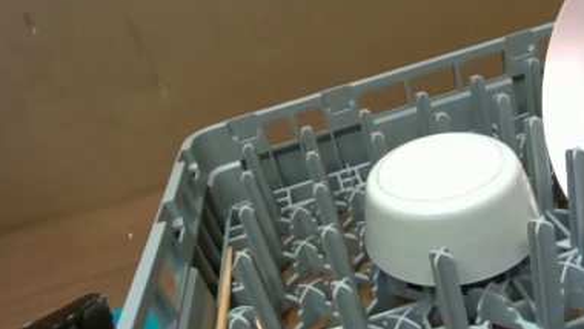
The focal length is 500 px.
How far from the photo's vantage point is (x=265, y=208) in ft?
1.447

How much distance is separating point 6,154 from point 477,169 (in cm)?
56.9

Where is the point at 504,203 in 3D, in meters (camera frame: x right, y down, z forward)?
(0.119, 0.022, 0.268)

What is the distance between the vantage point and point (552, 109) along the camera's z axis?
13.62 inches

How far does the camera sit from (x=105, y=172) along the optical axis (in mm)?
649

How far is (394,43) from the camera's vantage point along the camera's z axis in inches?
22.50

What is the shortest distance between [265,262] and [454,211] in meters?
0.163

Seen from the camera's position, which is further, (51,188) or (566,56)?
(51,188)

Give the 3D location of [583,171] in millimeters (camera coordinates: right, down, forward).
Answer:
(175, 5, 281)

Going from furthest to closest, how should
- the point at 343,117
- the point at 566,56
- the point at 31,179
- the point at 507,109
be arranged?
the point at 31,179 → the point at 343,117 → the point at 507,109 → the point at 566,56

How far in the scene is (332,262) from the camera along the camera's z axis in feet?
1.160

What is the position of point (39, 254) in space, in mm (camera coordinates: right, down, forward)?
(-281, 100, 600)

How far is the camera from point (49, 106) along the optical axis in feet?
1.999

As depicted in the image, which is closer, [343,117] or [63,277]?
[343,117]

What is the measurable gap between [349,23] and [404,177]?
12.08 inches

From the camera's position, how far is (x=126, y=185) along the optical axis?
65.7 centimetres

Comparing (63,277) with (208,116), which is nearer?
(63,277)

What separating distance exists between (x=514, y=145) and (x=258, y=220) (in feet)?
0.738

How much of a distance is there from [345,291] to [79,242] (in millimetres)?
441

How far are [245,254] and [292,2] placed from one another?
1.104ft

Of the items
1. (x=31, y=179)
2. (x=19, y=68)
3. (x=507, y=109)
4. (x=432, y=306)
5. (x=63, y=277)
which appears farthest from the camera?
(x=31, y=179)

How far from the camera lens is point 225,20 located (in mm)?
562

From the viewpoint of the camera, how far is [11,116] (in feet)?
2.016
